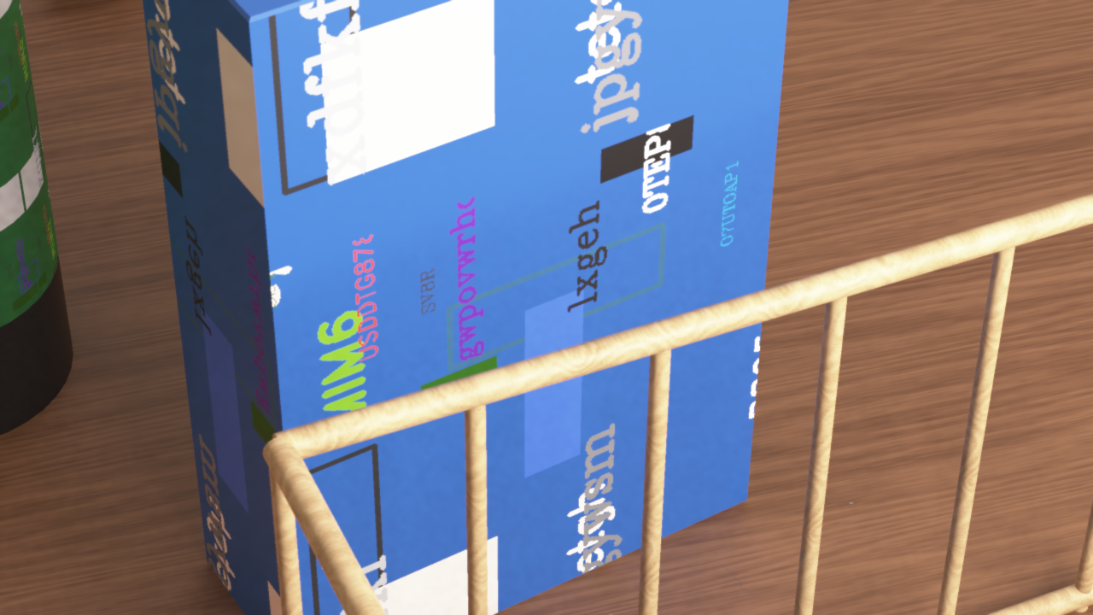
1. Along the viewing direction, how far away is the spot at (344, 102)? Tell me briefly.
Somewhere near 0.569 m.
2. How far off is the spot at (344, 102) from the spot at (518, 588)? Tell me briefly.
0.190 m or so.
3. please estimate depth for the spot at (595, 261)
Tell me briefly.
Around 0.646 m.
